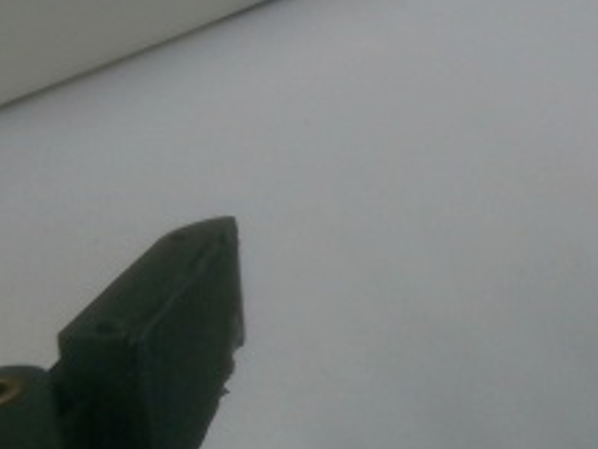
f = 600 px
Of the spot at pixel [400, 203] and the spot at pixel [383, 45], the one sitting further away is the spot at pixel [383, 45].
The spot at pixel [131, 336] appears at a camera distance of 68 millimeters.
Weighing the spot at pixel [319, 383] against the spot at pixel [294, 87] for camera distance, the nearer is the spot at pixel [319, 383].
The spot at pixel [62, 84] lies at roughly 352 millimeters from the camera.
